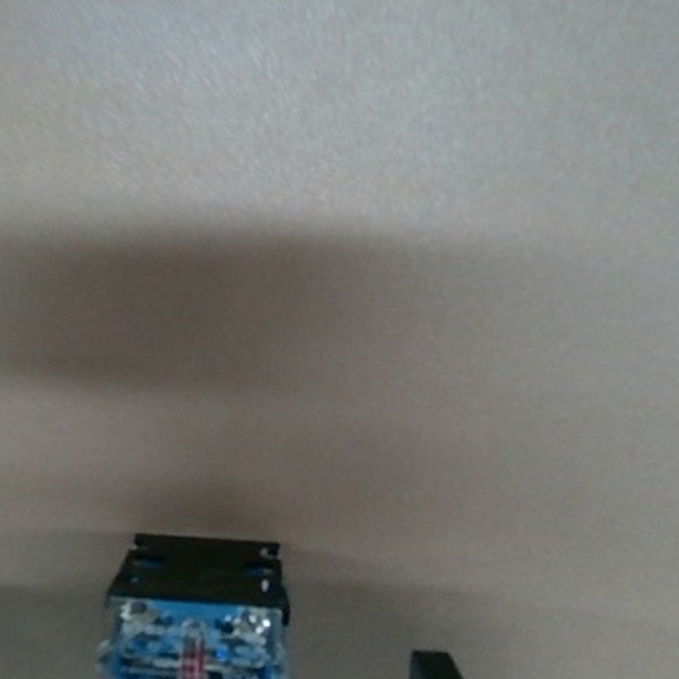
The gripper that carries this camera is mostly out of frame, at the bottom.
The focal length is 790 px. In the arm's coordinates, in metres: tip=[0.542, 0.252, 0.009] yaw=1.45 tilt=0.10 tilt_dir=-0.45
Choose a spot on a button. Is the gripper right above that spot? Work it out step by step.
Button: pixel (193, 655)
Where the gripper would land: (186, 669)
Offset right in the picture ≈ 0.004 m
Offset up in the picture ≈ 0.012 m
Picture right, in the arm's axes = (cos(yaw), sin(yaw)) = (cos(1.45), sin(1.45)) = (0.121, 0.993)
Picture up, in the arm's axes = (-sin(yaw), cos(yaw)) = (-0.993, 0.121)
Move = offset right * picture right + offset up * picture up = 0.004 * (0.121, 0.993) + 0.012 * (-0.993, 0.121) = (-0.011, 0.005) m
Goal = tip + move = (0.542, 0.252) + (-0.011, 0.005) = (0.531, 0.257) m
Length of the move = sqrt((-0.011)^2 + 0.005^2) = 0.012 m
Lined up (within 0.02 m)? 0.012 < 0.02, so yes
